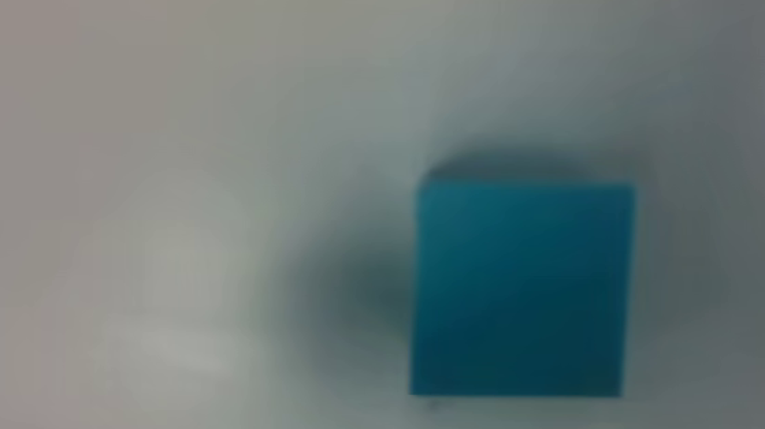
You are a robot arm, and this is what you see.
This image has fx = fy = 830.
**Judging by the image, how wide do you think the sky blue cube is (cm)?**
3.8 centimetres.

